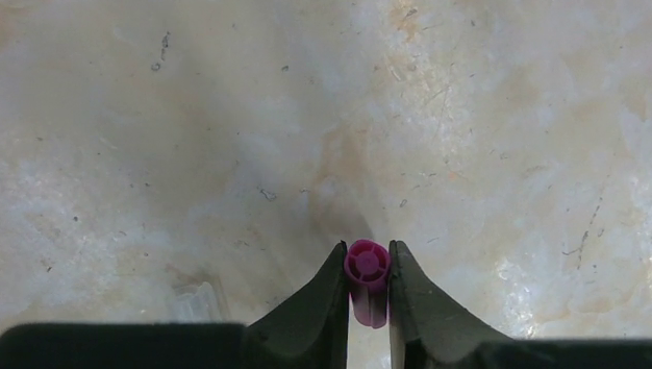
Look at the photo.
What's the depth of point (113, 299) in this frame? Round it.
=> Estimated at 15 cm.
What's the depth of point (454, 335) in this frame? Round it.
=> Estimated at 7 cm.
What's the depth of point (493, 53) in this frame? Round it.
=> Estimated at 15 cm.
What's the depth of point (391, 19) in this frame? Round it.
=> Estimated at 14 cm.
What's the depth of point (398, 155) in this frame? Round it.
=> Estimated at 15 cm.
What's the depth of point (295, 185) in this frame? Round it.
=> Estimated at 15 cm.
